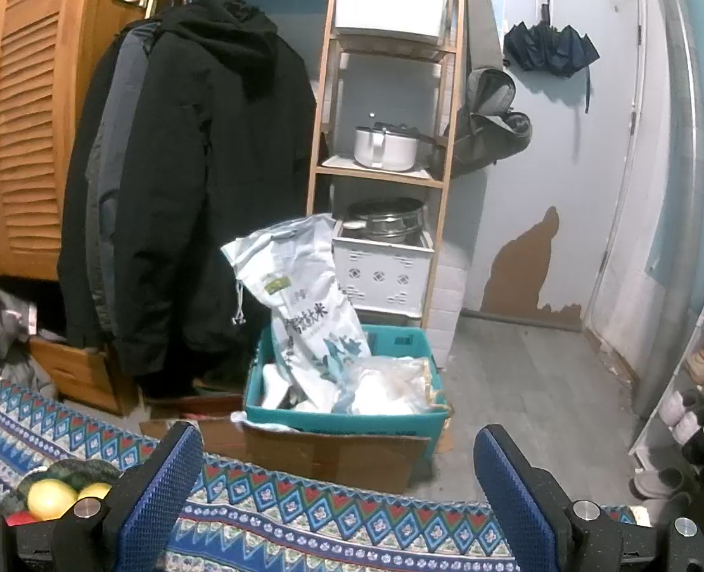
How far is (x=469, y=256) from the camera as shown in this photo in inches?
46.87

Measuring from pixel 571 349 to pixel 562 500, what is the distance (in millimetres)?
1829

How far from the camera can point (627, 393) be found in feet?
4.29

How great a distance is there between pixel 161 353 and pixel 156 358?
15mm

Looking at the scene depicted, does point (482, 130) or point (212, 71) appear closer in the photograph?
point (212, 71)

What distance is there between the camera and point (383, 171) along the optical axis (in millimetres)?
830

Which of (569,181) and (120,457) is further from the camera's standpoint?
(569,181)

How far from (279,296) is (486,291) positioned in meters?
1.33

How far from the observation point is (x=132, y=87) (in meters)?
0.60

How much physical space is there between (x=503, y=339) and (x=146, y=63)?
5.337ft

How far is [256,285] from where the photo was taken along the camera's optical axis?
63.9 cm

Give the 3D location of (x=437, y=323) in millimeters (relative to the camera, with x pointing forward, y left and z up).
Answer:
(1292, -288, -123)

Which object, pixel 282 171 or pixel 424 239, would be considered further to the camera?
pixel 424 239

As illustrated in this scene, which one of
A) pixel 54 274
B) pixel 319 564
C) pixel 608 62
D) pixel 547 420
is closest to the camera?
pixel 319 564

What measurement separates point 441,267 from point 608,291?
1034mm

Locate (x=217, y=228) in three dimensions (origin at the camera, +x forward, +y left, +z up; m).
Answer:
(0.685, 0.246, 0.109)

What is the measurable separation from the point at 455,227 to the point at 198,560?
1076mm

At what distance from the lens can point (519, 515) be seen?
0.07 metres

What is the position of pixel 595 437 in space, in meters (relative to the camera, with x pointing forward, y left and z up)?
(1.076, -0.844, -0.492)

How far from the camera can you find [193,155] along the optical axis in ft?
2.09

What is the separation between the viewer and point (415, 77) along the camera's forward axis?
3.251ft

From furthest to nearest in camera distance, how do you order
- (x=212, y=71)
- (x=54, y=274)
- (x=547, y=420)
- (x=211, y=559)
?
1. (x=547, y=420)
2. (x=54, y=274)
3. (x=212, y=71)
4. (x=211, y=559)

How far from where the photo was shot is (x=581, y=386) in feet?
4.41
